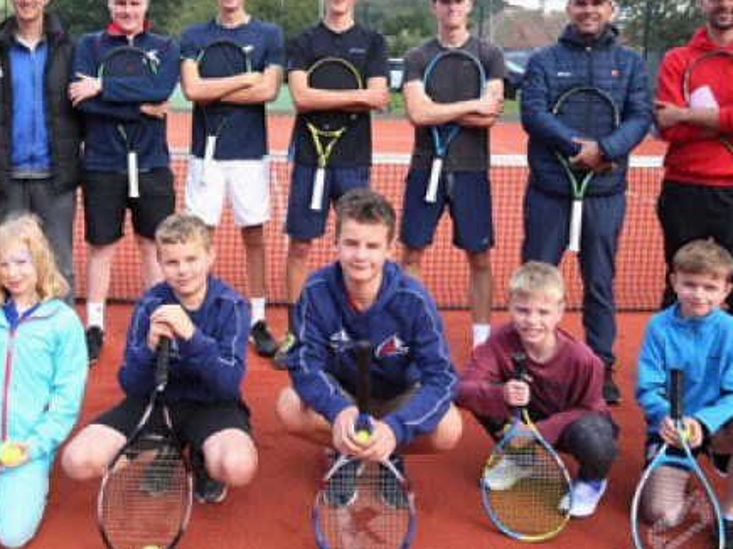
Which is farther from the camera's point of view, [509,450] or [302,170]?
[302,170]

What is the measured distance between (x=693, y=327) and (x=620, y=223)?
115 cm

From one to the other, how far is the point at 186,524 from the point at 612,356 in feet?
7.61

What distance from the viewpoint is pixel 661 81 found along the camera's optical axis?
4.58 m

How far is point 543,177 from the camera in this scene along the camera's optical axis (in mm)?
4604

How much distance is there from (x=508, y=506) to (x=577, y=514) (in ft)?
0.75

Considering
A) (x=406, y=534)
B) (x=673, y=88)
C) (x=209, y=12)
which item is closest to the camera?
(x=406, y=534)

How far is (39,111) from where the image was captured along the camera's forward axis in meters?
4.73

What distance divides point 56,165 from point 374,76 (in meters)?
1.57

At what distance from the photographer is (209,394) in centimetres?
352

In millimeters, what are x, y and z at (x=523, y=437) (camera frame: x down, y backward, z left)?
(536, -3458, -513)

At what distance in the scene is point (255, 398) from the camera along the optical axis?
182 inches

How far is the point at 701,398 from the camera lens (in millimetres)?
3597

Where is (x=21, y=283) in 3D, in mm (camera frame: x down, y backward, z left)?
(31, -3410, 1162)

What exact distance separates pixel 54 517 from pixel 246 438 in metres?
0.70

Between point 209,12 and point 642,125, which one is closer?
point 642,125

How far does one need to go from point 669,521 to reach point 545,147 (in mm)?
1814

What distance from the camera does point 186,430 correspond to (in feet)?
11.5

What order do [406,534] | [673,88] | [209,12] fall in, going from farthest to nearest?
[209,12] > [673,88] > [406,534]

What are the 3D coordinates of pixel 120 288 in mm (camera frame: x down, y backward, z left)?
(92, -6582, 1587)

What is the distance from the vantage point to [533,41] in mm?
57437

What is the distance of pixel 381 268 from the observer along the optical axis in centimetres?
342

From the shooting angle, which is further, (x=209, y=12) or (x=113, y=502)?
(x=209, y=12)
